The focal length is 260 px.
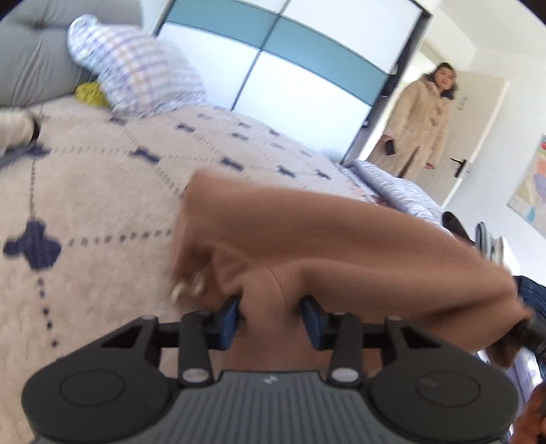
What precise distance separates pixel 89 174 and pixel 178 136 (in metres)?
0.32

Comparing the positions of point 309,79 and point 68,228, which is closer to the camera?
point 68,228

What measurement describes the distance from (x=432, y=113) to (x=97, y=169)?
1.86 meters

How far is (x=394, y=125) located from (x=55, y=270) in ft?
5.55

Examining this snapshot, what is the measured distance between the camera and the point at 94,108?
492mm

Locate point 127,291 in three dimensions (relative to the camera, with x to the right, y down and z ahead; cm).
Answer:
(-11.0, 3.9, 17.1)

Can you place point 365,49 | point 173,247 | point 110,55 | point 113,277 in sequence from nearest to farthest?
1. point 113,277
2. point 173,247
3. point 110,55
4. point 365,49

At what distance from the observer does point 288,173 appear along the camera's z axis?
67.5 cm

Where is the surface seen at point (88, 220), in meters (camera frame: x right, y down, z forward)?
(-0.181, -0.020, 0.207)

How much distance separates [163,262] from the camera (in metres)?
0.21

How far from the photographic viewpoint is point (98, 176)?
0.27 m

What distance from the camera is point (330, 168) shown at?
3.332 feet

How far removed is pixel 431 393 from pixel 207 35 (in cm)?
187.3

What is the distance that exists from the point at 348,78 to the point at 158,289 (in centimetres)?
180.2

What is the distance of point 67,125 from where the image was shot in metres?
0.35

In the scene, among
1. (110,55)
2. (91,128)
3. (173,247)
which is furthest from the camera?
(110,55)

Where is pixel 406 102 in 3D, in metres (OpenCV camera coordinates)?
(0.866, -0.873, 1.278)

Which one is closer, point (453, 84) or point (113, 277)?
point (113, 277)

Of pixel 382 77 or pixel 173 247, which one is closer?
pixel 173 247

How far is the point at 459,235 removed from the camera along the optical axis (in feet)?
2.22

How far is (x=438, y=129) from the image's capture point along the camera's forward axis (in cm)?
140.2

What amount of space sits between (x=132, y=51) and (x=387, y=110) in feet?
5.67

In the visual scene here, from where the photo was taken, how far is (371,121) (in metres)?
1.63
